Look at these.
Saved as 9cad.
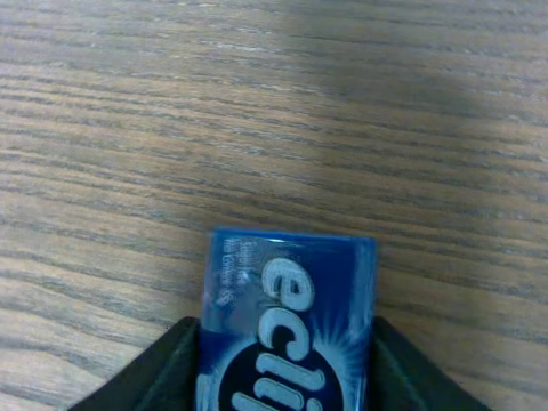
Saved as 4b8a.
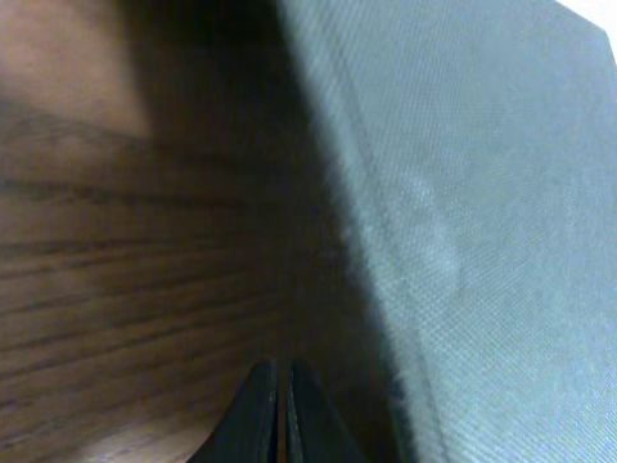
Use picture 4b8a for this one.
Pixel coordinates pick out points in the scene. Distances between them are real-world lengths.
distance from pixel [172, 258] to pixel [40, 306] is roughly 3.1 cm
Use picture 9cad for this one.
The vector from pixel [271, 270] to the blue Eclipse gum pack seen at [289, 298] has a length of 0.7 cm.
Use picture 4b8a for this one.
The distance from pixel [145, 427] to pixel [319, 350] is 6.0 cm.
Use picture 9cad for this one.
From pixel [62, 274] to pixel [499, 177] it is 13.0 cm.
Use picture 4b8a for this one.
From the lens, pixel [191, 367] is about 10.3 cm away.
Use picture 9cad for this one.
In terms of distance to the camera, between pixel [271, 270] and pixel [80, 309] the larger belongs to pixel [80, 309].
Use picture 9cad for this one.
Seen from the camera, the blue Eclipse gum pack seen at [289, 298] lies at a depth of 7.7 cm.
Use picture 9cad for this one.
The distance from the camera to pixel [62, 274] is 11.3 cm.
